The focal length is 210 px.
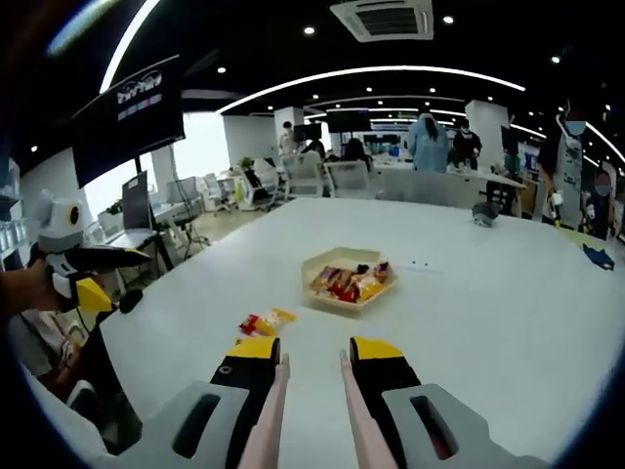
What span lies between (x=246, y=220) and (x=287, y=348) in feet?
11.341

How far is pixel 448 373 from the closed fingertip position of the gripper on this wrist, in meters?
0.241

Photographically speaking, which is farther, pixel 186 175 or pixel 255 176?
pixel 186 175

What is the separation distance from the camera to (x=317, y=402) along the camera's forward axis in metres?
0.212

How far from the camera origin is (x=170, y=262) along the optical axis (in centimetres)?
81.9

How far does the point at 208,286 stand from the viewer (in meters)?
0.474

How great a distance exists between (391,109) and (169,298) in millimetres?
6932

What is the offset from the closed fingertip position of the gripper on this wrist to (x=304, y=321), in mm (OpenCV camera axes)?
(-33, 90, 228)

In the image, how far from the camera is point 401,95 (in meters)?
4.175

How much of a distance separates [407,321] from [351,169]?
1.746m

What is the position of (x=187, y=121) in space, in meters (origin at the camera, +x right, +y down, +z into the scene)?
(-3.245, -3.021, 3.784)

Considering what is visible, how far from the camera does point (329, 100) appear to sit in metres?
5.169

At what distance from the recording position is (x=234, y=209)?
168.72 inches

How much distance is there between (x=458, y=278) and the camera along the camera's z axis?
0.397 m

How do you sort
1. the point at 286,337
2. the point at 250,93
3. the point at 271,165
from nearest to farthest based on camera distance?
the point at 286,337, the point at 271,165, the point at 250,93

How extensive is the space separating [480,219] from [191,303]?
1.016 metres

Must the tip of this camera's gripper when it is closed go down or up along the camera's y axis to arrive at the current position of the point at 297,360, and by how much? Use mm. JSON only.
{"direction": "down", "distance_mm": 126}

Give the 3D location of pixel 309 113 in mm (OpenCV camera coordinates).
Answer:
(-240, -4243, 5908)

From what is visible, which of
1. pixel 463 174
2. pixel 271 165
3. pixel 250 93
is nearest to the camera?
pixel 463 174

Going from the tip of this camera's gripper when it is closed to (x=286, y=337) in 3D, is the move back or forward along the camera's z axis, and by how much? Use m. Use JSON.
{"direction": "forward", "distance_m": 0.195}

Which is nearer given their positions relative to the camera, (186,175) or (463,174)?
(463,174)

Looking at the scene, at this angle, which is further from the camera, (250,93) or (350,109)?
(250,93)

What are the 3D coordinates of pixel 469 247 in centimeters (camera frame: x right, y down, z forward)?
(47.0, 1.8, 51.0)

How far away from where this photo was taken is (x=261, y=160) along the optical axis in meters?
3.219

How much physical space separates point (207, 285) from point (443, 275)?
591 mm

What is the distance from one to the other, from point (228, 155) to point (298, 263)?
5756 millimetres

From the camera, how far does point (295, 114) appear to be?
18.148 feet
